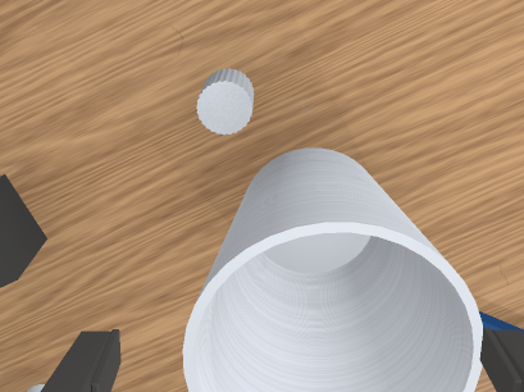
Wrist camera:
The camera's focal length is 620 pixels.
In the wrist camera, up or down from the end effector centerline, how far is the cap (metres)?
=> up 0.034
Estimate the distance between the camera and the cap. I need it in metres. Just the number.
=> 0.224
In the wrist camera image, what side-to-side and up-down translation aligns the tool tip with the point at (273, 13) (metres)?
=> left 0.005 / up 0.064
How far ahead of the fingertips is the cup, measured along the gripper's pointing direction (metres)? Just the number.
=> 0.082
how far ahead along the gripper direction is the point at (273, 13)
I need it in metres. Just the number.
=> 0.115
